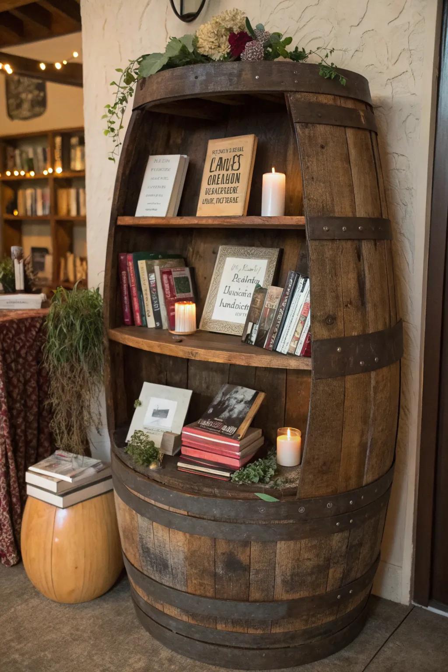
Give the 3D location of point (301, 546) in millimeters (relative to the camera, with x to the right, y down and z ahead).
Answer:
(223, 603, 1719)

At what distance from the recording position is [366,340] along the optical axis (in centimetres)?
168

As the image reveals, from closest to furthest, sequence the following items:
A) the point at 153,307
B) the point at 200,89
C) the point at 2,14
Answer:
1. the point at 200,89
2. the point at 153,307
3. the point at 2,14

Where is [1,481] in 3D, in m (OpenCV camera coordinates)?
(-0.87, 0.57, 2.35)

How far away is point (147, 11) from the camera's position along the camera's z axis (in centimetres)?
232

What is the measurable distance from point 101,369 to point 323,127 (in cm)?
126

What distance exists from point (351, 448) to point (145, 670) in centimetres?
93

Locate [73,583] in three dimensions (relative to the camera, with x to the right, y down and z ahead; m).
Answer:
(-0.53, 0.88, 2.13)

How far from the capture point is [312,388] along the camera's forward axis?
5.30 feet

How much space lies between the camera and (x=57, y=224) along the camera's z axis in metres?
5.37

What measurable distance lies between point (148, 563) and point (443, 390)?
43.9 inches

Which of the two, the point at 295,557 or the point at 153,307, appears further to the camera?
the point at 153,307

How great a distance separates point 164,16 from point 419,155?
113 cm

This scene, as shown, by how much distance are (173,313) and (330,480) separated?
0.79m

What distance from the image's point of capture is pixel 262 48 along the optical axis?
1.69 m

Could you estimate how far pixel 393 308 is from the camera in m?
1.82

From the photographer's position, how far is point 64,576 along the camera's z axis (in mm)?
2123

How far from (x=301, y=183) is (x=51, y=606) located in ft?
5.65

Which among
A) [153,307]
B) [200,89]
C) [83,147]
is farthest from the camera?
[83,147]

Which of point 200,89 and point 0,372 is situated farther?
point 0,372

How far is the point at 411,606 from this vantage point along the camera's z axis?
215cm

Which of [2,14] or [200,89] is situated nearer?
[200,89]

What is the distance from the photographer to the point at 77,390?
2.33 meters
